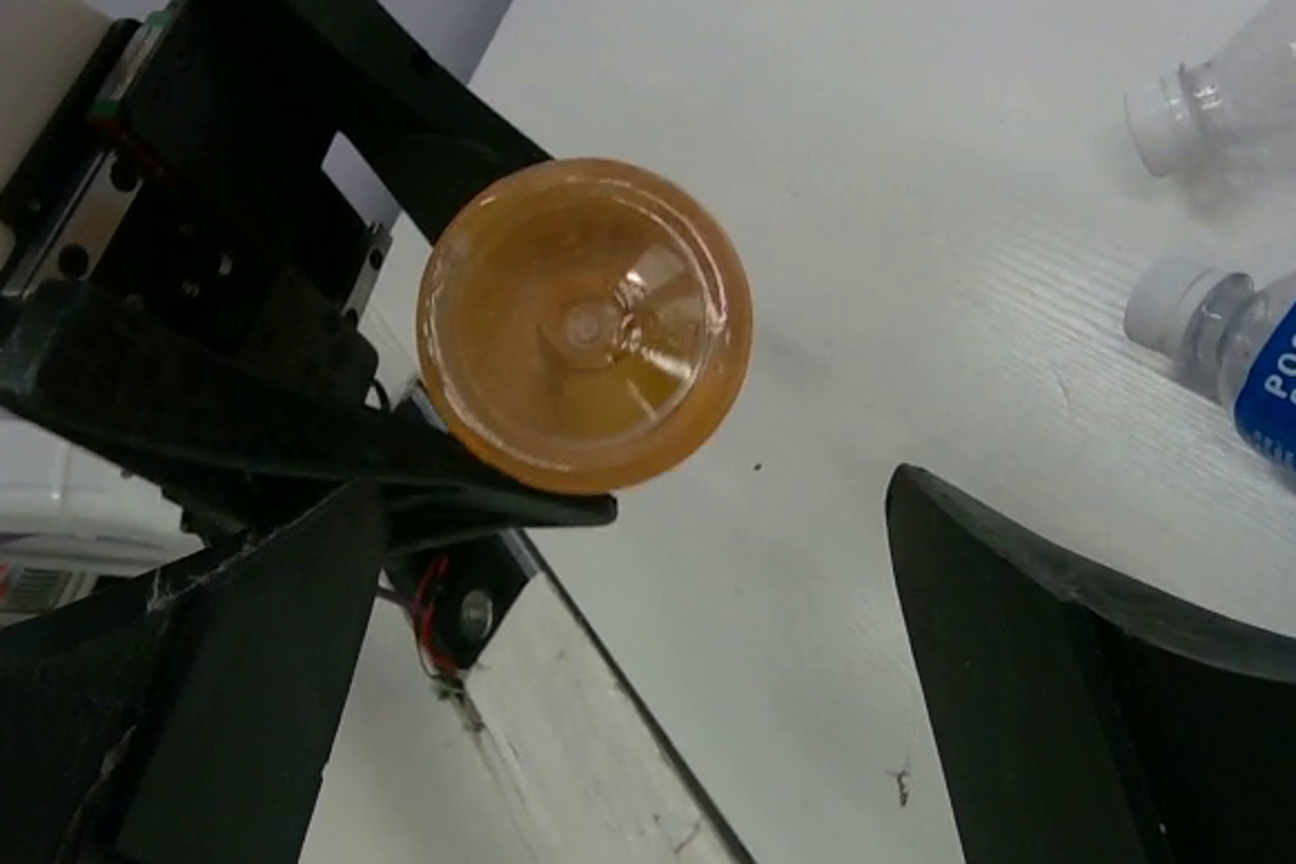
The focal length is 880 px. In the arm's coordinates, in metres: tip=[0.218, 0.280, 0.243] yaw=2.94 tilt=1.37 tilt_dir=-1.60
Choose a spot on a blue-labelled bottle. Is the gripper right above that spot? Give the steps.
Blue-labelled bottle: at (1281, 352)
Spot straight below the gripper: (1078, 627)
Error right in the picture ~ 0.083 m
Error up in the picture ~ 0.053 m
Picture right, in the arm's axes = (cos(yaw), sin(yaw)) = (cos(2.94), sin(2.94)) = (-0.980, 0.200)
Picture up, in the arm's axes = (-sin(yaw), cos(yaw)) = (-0.200, -0.980)
Move = error right * picture right + error up * picture up = 0.083 * (-0.980, 0.200) + 0.053 * (-0.200, -0.980) = (-0.092, -0.035) m
Goal = tip + move = (0.218, 0.280) + (-0.092, -0.035) = (0.126, 0.245) m
Distance to move = sqrt((-0.092)**2 + (-0.035)**2) = 0.098 m
Lined up (within 0.02 m)? 0.098 >= 0.02, so no
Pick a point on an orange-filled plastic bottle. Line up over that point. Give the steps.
Orange-filled plastic bottle: at (584, 297)
Spot straight below the gripper: (1078, 627)
Error right in the picture ~ -0.009 m
Error up in the picture ~ 0.039 m
Picture right, in the arm's axes = (cos(yaw), sin(yaw)) = (cos(2.94), sin(2.94)) = (-0.980, 0.200)
Picture up, in the arm's axes = (-sin(yaw), cos(yaw)) = (-0.200, -0.980)
Move = error right * picture right + error up * picture up = -0.009 * (-0.980, 0.200) + 0.039 * (-0.200, -0.980) = (0.001, -0.040) m
Goal = tip + move = (0.218, 0.280) + (0.001, -0.040) = (0.219, 0.240) m
Distance to move = sqrt(0.001**2 + (-0.040)**2) = 0.040 m
Lined up already (within 0.02 m)? 0.040 >= 0.02, so no
